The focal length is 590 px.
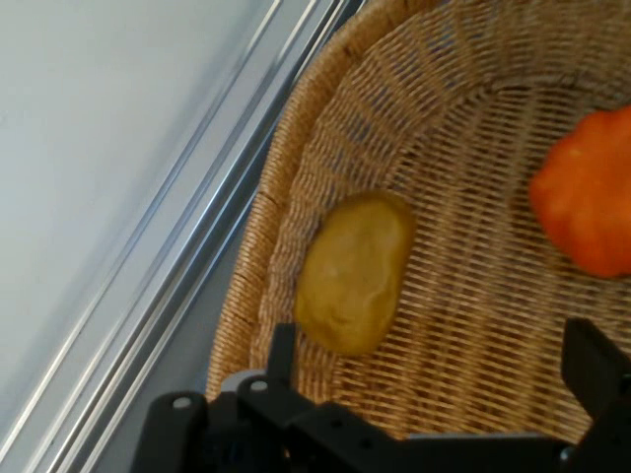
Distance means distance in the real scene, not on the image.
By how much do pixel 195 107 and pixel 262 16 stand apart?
0.293 ft

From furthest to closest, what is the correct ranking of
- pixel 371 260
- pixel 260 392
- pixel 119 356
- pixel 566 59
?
1. pixel 119 356
2. pixel 566 59
3. pixel 371 260
4. pixel 260 392

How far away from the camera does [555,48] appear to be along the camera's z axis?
355 millimetres

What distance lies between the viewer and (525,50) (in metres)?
0.361

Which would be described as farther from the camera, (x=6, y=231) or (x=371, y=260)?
(x=6, y=231)

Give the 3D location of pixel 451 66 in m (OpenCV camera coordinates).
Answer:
(0.083, -0.105, 0.370)

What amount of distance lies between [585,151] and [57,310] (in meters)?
0.388

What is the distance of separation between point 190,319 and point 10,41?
9.20 inches

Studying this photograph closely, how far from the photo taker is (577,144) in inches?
11.46

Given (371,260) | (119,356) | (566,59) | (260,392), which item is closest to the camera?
(260,392)

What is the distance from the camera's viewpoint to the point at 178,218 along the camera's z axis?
45.5 cm

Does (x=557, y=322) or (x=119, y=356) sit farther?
(x=119, y=356)

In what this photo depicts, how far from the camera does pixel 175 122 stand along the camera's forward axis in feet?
1.557

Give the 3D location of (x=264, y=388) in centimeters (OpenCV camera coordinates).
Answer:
(-1.1, 3.3, 12.9)

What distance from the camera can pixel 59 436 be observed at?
1.436 feet

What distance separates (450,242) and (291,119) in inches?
4.65

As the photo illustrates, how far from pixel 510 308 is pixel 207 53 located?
0.306 metres

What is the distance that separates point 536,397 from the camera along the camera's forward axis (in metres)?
0.315

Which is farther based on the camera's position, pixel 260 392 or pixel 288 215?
pixel 288 215

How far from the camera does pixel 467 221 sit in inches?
13.93

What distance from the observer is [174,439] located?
0.356 ft

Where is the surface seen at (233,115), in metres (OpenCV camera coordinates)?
(-0.064, -0.093, 0.462)

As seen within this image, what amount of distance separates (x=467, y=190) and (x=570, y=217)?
0.086 m
